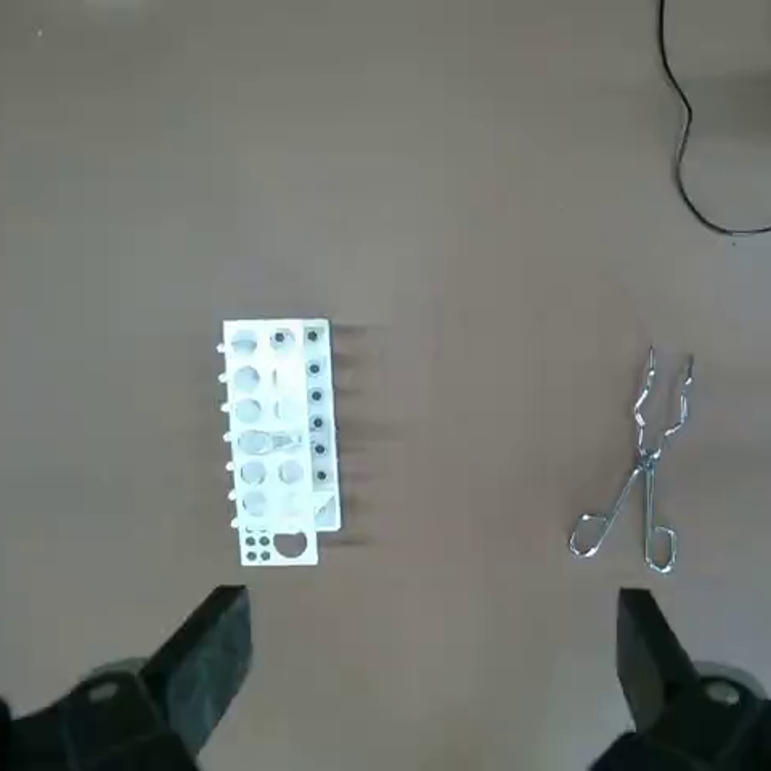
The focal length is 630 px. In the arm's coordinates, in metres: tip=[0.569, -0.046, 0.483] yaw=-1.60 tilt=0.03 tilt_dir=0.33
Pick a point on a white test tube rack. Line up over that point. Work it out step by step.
White test tube rack: at (278, 442)
Spot straight below the gripper: (477, 398)
Error right in the image ≈ -0.175 m
Error up in the image ≈ -0.029 m
Image right, in the arm's axes = (cos(yaw), sin(yaw)) = (cos(-1.60), sin(-1.60)) = (-0.029, -1.000)
Image up, in the arm's axes = (-sin(yaw), cos(yaw)) = (1.000, -0.029)
Move = error right × image right + error up × image up = -0.175 × (-0.029, -1.000) + (-0.029) × (1.000, -0.029) = (-0.024, 0.176) m
Goal = tip + move = (0.569, -0.046) + (-0.024, 0.176) = (0.545, 0.130) m
Length of the move = √((-0.024)² + 0.176²) = 0.178 m
Lined up before the move (within 0.02 m)? 0.178 ≥ 0.02, so no
